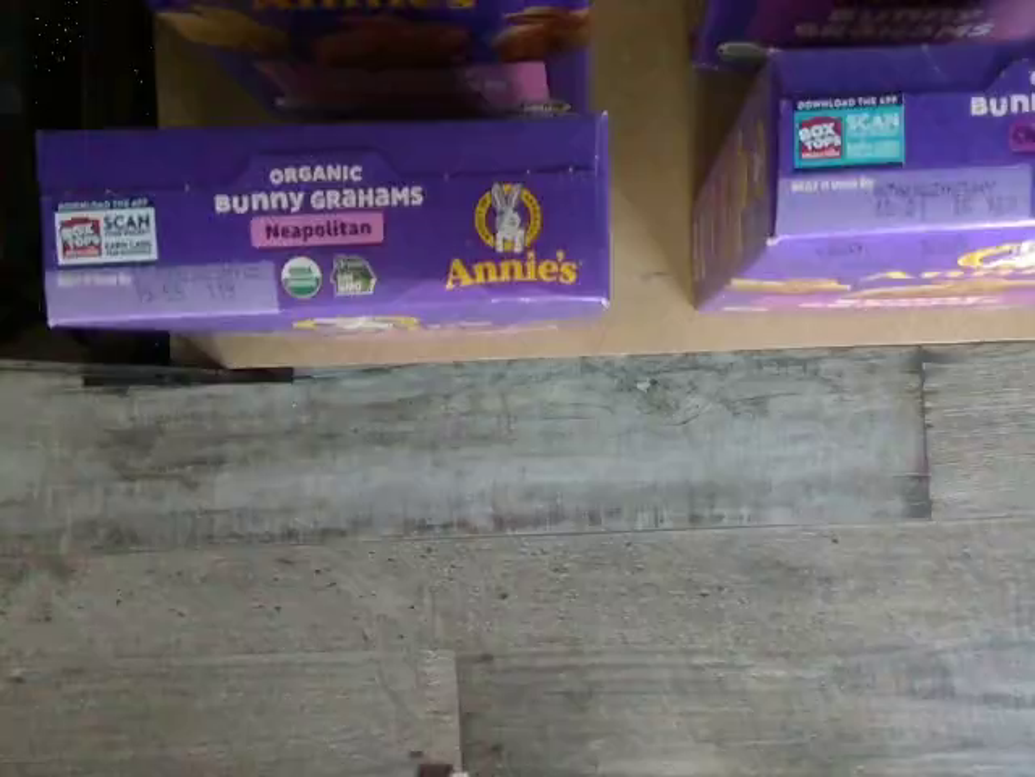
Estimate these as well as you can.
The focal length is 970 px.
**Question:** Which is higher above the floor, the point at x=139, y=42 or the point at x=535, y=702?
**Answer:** the point at x=139, y=42

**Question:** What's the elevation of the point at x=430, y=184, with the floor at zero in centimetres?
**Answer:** approx. 27 centimeters

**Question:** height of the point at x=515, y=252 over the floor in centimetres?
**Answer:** approx. 27 centimeters

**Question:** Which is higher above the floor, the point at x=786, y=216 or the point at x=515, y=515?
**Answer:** the point at x=786, y=216

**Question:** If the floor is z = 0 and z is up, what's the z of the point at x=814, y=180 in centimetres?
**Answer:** approx. 27 centimeters

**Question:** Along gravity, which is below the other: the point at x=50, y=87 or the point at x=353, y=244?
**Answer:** the point at x=50, y=87

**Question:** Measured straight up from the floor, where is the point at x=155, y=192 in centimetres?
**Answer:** approx. 28 centimeters

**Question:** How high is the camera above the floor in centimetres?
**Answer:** approx. 50 centimeters

